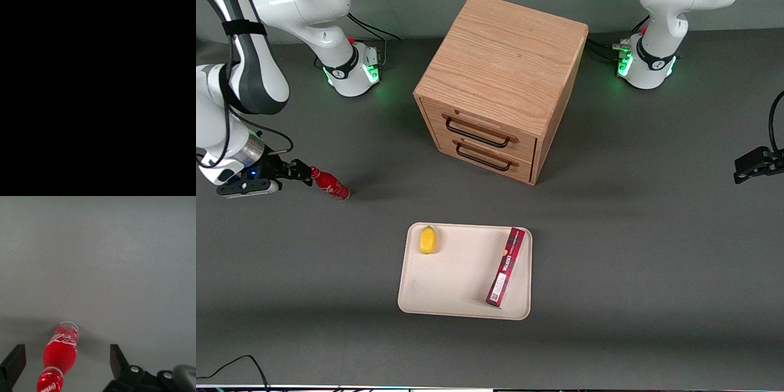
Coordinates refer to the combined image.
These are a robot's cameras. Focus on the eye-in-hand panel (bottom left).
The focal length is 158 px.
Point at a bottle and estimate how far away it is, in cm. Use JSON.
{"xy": [61, 353], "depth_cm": 20.5}
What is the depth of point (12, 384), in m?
0.114
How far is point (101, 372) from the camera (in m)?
0.351
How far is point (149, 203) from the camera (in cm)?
32.0
